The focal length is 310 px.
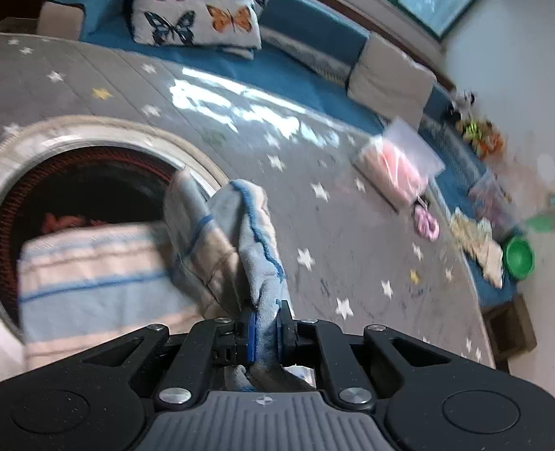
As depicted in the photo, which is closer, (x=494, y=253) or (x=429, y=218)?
(x=429, y=218)

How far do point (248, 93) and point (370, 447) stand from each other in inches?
20.17

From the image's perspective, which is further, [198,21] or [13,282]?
[198,21]

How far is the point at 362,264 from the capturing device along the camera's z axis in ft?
1.229

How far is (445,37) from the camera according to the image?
2220 millimetres

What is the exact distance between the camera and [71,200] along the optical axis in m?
0.240

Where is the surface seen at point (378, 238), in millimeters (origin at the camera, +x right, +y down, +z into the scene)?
(143, 18, 424)

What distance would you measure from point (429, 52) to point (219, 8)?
2103mm

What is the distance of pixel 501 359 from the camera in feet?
4.233

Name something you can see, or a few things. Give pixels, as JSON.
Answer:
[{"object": "cloth", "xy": [255, 240]}]

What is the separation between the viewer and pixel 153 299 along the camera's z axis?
0.670ft

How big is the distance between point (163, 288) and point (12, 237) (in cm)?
14.8

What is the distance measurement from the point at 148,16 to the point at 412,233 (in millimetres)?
1266

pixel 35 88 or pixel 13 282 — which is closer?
pixel 13 282

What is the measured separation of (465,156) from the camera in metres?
1.794

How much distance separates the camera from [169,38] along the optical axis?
1065 mm

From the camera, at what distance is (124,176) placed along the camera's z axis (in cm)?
28.4

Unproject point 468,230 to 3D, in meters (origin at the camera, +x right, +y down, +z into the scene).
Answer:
(0.977, 0.022, 1.358)
